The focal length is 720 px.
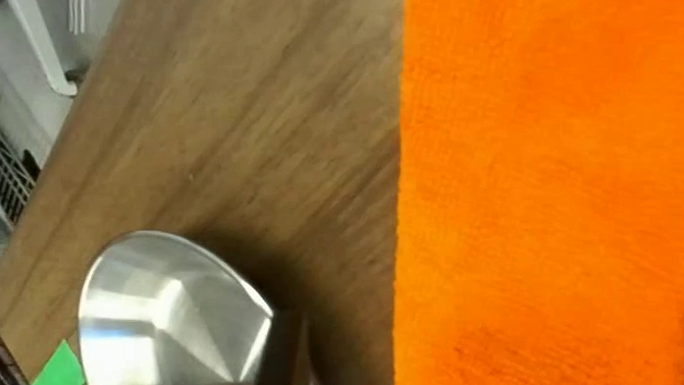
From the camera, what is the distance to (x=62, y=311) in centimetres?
35.1

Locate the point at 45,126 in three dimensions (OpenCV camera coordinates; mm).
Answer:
(-572, -125, 1448)

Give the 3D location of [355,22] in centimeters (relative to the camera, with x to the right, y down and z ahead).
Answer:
(0.4, -4.6, 20.3)

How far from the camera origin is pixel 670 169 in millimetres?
147

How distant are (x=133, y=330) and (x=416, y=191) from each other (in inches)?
6.17

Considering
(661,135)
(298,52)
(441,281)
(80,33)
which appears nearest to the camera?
(661,135)

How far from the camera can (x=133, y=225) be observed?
0.294 metres

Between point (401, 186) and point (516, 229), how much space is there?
1.29 inches

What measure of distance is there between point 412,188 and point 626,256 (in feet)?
0.182

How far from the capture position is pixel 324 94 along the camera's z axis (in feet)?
0.709

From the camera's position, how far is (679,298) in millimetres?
154

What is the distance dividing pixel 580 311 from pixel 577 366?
14 mm

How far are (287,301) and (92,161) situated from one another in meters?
0.111

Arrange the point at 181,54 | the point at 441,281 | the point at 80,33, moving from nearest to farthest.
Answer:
1. the point at 441,281
2. the point at 181,54
3. the point at 80,33

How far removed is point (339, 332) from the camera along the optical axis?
235mm

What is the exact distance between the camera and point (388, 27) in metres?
0.197

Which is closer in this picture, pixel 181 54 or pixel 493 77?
pixel 493 77

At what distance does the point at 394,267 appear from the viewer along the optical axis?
0.196 meters

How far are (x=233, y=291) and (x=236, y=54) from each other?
0.269ft

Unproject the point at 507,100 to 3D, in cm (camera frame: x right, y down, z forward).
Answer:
(3.8, -2.1, 16.5)

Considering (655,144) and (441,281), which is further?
(441,281)

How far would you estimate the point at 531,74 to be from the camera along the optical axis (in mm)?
161
